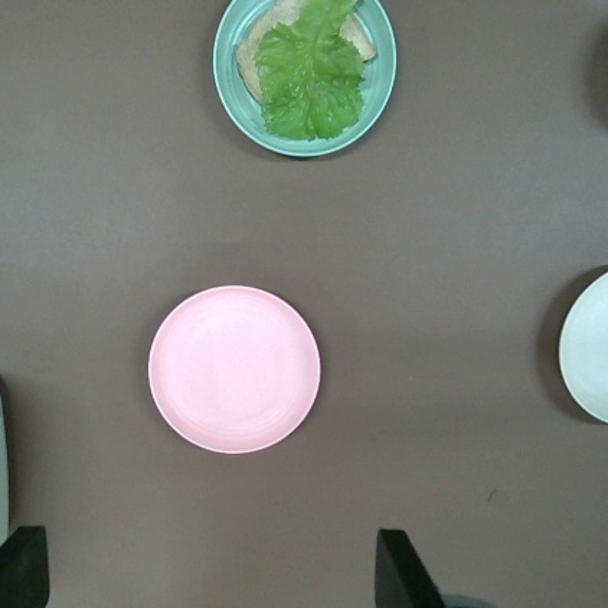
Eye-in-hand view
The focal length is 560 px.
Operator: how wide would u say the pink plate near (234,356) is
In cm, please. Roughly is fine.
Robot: About 20 cm
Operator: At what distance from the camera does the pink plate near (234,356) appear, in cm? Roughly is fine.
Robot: About 66 cm
